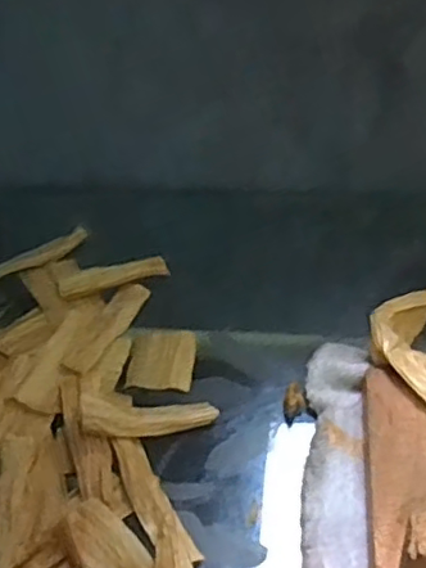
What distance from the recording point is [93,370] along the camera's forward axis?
1.495 ft

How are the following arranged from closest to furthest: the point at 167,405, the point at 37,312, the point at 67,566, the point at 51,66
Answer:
the point at 67,566
the point at 167,405
the point at 37,312
the point at 51,66

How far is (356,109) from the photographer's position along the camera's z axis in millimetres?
568

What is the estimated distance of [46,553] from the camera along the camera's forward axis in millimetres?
367

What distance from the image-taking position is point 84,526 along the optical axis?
37.0 centimetres

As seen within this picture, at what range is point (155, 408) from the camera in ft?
1.44

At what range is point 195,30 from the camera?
53.7 centimetres

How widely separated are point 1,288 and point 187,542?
11.70 inches

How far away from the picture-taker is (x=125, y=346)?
479mm

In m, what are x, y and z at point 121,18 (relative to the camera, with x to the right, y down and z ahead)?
(-0.068, -0.197, 0.536)

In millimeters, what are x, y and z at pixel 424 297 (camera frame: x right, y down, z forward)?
(139, 9, 475)

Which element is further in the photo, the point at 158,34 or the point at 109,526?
the point at 158,34

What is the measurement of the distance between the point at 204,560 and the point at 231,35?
36.7 cm

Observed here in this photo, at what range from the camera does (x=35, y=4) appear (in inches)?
20.91

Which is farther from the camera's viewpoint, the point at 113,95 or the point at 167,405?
the point at 113,95

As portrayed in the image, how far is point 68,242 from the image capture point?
0.55m

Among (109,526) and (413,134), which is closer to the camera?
(109,526)

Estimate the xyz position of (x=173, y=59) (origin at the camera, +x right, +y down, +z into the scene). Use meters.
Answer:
(-0.030, -0.173, 0.557)

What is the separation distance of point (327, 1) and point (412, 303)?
0.23 meters

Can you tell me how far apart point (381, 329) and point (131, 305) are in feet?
0.56

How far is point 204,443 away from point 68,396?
0.09 metres

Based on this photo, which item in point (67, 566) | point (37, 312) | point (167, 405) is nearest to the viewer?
point (67, 566)

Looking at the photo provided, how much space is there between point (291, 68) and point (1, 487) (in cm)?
36.1
